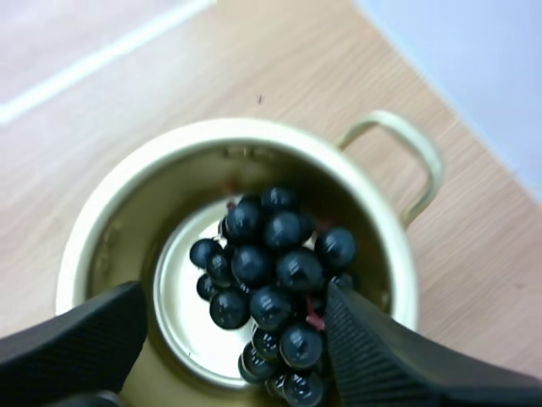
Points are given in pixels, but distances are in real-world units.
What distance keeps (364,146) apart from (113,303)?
20.3cm

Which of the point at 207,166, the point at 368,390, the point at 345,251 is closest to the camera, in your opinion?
the point at 368,390

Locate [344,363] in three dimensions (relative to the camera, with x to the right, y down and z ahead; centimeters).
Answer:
(2.0, 4.5, 9.4)

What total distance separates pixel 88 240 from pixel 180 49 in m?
0.18

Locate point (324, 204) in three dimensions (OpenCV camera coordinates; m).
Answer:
(0.028, -0.001, 0.177)

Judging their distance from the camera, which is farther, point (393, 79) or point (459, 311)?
point (393, 79)

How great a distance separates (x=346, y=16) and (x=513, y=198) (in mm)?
194

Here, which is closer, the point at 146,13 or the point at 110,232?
the point at 110,232

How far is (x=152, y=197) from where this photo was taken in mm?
181

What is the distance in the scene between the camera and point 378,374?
0.232 ft

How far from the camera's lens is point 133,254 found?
193 mm

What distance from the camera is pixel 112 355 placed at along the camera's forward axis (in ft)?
0.31

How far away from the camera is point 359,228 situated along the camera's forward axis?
164mm

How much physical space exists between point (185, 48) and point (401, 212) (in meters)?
0.21

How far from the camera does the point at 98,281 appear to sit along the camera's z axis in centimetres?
16.4

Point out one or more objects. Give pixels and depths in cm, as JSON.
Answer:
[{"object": "pot", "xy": [119, 228], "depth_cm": 17.3}]

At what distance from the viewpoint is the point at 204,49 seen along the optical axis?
265 mm

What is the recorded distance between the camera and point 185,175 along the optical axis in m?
0.18
